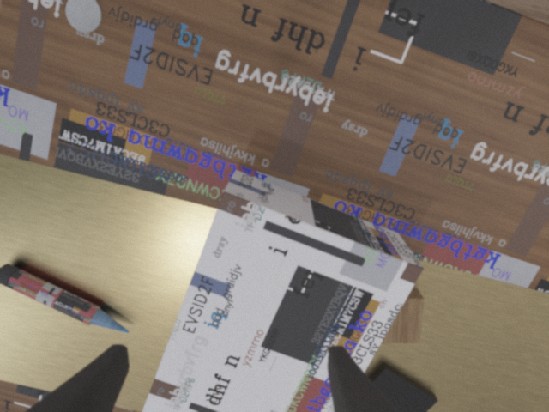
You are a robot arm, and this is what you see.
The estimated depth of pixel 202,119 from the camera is 0.309 m.
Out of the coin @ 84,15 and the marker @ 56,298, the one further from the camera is the marker.
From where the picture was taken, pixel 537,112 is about 0.300 m away.
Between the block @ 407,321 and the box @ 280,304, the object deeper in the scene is the block.
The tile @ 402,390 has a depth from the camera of 0.370 m.
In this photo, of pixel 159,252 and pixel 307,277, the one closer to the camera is pixel 307,277.
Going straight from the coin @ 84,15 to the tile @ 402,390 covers 0.413 m.
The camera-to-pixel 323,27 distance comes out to 0.287 m.
